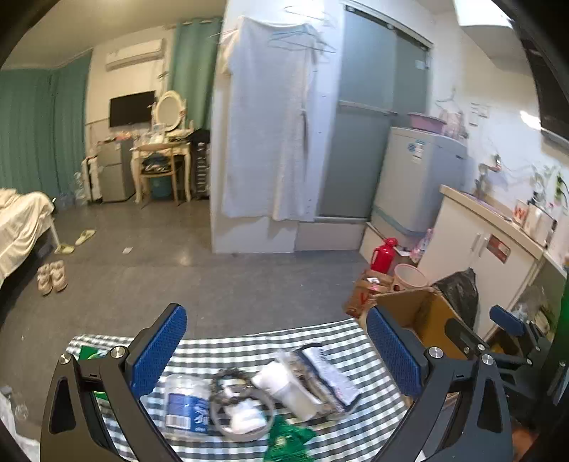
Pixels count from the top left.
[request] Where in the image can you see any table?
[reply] [248, 343]
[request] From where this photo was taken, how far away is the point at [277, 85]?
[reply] 102.6 cm
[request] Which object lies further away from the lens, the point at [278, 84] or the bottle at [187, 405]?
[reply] The point at [278, 84]
